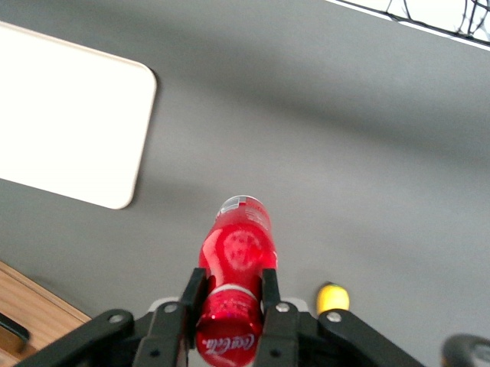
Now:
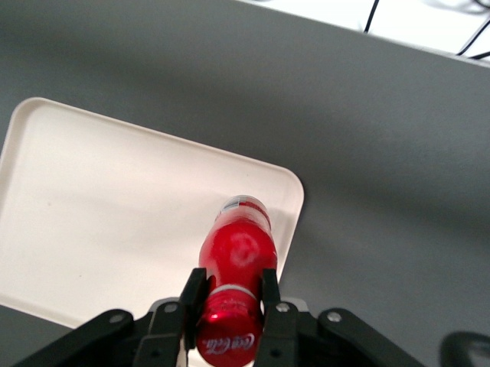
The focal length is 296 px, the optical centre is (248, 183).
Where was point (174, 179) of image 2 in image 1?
[69, 77]
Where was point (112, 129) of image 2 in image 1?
[18, 39]
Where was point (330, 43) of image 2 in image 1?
out of view
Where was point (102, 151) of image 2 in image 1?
[12, 55]
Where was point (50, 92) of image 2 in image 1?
out of view
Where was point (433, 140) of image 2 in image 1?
[249, 47]
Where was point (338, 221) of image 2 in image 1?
[185, 106]
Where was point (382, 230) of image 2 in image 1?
[214, 112]
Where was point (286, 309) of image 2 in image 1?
on the gripper
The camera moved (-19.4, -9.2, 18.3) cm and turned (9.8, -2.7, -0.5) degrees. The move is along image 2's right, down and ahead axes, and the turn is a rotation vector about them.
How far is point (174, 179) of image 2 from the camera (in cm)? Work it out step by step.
In image 1: (69, 77)
Lens distortion: small
With the camera's turn undone = (69, 77) rotated by (-9.8, 2.7, 0.5) degrees = (95, 132)
Disparity in x = 95 - 174 = -79 px
Pixels from centre = 95 - 248 = -153 px
Depth = (focal length · move right - pixels from centre · move ahead) / disparity = (296 · (-19.4) - (-153) · 18.3) / (-79) = (-5742.4 - (-2799.9)) / (-79) = -2942.5 / (-79) = 37.2 cm
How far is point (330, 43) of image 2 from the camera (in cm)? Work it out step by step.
In image 1: out of view, so can't triangulate
Depth ≈ 35.8 cm
